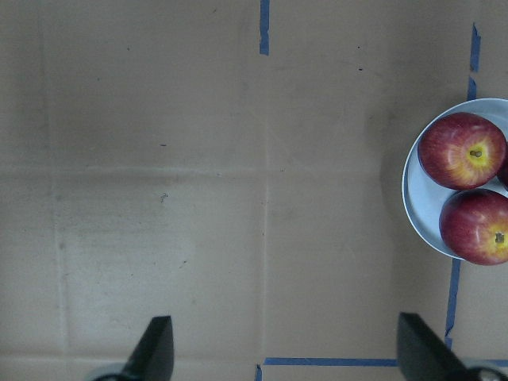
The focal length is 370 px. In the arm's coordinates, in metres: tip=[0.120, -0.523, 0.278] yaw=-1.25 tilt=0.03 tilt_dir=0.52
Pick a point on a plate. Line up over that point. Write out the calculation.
Plate: at (417, 214)
Going straight down, the gripper lands at: (268, 220)
Error right in the picture ~ 0.170 m
Error up in the picture ~ 0.006 m
Picture right, in the arm's axes = (cos(yaw), sin(yaw)) = (cos(-1.25), sin(-1.25)) = (0.315, -0.949)
Picture up, in the arm's axes = (-sin(yaw), cos(yaw)) = (0.949, 0.315)
Move = error right * picture right + error up * picture up = 0.170 * (0.315, -0.949) + 0.006 * (0.949, 0.315) = (0.059, -0.159) m
New position = tip + move = (0.120, -0.523) + (0.059, -0.159) = (0.179, -0.682) m
Distance to move = sqrt(0.059**2 + (-0.159)**2) = 0.170 m
Already lined up (within 0.02 m)? 0.170 >= 0.02, so no
